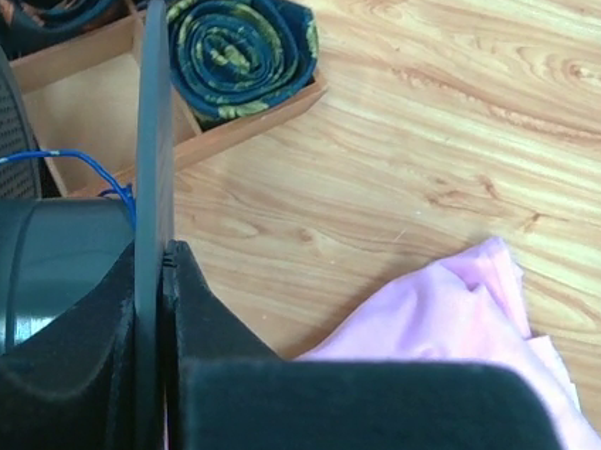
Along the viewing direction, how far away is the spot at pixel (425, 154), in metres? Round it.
Looks like 0.45 metres.
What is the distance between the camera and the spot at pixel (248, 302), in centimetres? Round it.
Maybe 39 centimetres.
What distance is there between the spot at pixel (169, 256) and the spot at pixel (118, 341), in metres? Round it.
Looks like 0.05 metres.
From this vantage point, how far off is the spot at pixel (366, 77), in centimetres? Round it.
Roughly 44 centimetres from the viewpoint.
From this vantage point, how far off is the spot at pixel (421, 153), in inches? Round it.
18 inches, roughly.
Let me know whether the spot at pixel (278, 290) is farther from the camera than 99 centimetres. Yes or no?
No
